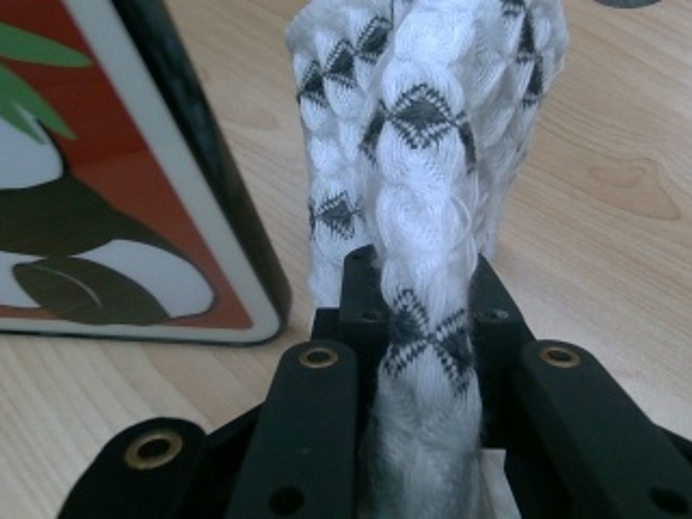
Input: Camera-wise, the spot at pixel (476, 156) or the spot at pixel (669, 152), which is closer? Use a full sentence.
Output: Depth-wise, of the spot at pixel (476, 156) and the spot at pixel (669, 152), the nearer is the spot at pixel (476, 156).
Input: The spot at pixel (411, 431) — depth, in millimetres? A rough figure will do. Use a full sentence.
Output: The spot at pixel (411, 431) sits 72 millimetres from the camera.
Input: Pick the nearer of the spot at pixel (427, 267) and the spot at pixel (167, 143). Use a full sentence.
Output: Of the spot at pixel (427, 267) and the spot at pixel (167, 143), the camera is closer to the spot at pixel (427, 267).
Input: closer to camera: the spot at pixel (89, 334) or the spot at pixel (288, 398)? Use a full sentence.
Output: Between the spot at pixel (89, 334) and the spot at pixel (288, 398), the one closer to the camera is the spot at pixel (288, 398).
